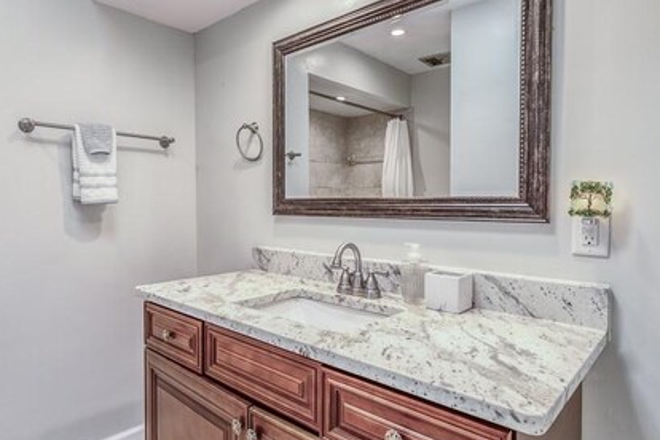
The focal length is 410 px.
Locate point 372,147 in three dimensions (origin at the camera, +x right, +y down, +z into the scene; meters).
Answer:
(0.15, -0.27, 1.52)

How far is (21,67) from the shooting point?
62.2 inches

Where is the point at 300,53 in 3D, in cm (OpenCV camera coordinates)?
(-13, -71, 173)

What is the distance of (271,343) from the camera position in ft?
3.36

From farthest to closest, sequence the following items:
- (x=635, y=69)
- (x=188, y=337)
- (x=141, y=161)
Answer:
(x=141, y=161) → (x=188, y=337) → (x=635, y=69)

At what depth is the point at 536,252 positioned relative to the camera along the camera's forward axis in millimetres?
1214

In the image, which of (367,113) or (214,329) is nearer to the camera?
(214,329)

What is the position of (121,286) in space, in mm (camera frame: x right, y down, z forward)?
(-1033, 326, 1951)

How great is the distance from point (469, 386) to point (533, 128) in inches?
30.3

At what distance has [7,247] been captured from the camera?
61.3 inches

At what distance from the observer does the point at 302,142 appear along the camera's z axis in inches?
68.9

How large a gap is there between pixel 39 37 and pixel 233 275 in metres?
1.31

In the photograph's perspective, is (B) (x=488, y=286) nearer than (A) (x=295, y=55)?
Yes

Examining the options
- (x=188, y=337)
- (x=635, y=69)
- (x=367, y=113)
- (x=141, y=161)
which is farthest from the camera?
(x=141, y=161)

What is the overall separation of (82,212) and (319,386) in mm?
1455

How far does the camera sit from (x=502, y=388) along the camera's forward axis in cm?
74

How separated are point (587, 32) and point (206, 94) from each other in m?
1.70

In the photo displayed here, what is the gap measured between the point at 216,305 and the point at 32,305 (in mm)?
993

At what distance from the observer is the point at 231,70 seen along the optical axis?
6.64 ft

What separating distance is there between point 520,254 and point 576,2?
2.26 ft

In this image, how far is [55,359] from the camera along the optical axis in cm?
171

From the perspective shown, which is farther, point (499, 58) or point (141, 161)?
point (141, 161)

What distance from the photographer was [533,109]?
1.18 meters
